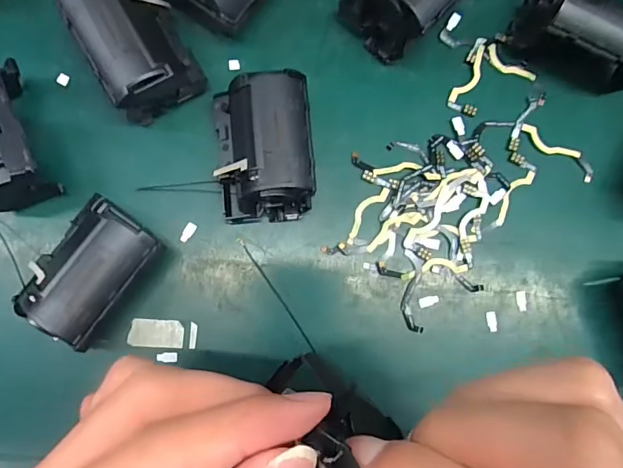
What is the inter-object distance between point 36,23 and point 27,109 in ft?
0.166

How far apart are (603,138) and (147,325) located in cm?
28.8

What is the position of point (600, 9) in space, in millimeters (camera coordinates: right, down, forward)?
(147, -114, 245)

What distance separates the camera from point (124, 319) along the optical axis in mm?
246

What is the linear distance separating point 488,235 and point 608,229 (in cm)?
7.5

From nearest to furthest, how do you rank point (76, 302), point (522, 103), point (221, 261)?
point (76, 302)
point (221, 261)
point (522, 103)

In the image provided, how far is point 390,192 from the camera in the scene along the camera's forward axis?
0.265 meters

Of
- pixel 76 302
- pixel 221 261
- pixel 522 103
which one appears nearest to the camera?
pixel 76 302

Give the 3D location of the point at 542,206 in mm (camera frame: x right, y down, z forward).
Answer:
(136, -16, 277)

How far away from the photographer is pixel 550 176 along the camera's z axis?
0.276 metres

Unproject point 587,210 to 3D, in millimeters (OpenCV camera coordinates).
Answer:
(163, -13, 280)

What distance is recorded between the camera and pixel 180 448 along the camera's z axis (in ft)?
0.344

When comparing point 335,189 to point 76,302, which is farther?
point 335,189

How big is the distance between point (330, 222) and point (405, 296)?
60 millimetres

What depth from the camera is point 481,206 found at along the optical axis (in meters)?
0.269

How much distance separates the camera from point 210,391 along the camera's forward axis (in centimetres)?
12.8

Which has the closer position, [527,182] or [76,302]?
[76,302]

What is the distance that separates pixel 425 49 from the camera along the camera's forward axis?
0.919 feet

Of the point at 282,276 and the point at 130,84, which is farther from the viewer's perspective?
the point at 282,276

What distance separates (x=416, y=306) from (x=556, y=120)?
5.50 inches

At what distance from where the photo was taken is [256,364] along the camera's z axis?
250 mm

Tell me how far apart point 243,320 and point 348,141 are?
118 mm

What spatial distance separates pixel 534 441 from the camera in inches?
3.96
